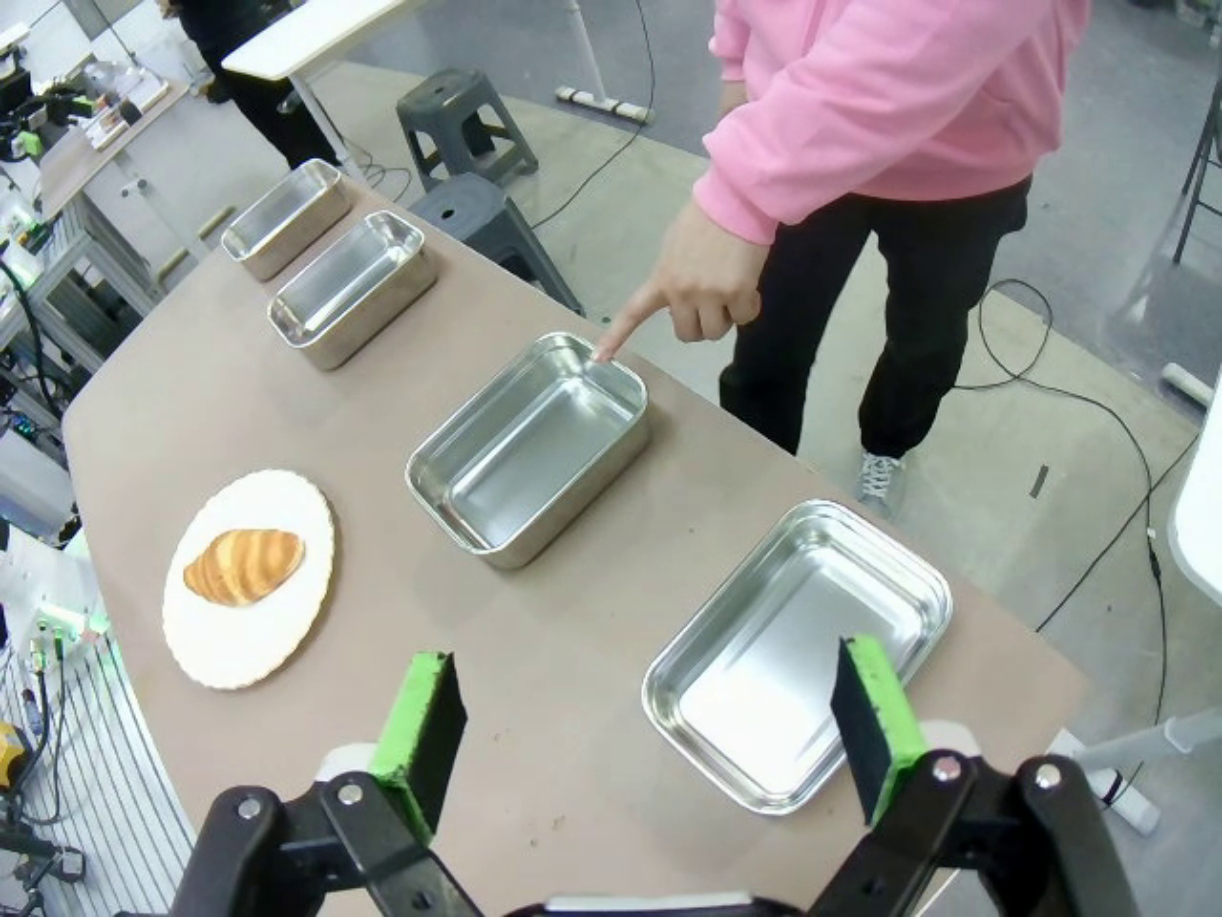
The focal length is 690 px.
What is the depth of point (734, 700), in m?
0.44
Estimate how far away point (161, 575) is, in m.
0.63
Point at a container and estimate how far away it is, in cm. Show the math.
Location: (510, 469)
Opposite edges: (448, 532), (617, 363)
Span in the image = √((617 - 448)² + (532 - 363)²) = 239 px
Actual span ≈ 19.0 cm
Distance from the camera = focal length · actual span / span in the image = 690 · 19.0 / 239 = 54.9 cm
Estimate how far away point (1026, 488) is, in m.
1.32
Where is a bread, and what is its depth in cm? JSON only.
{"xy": [243, 564], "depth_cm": 56.3}
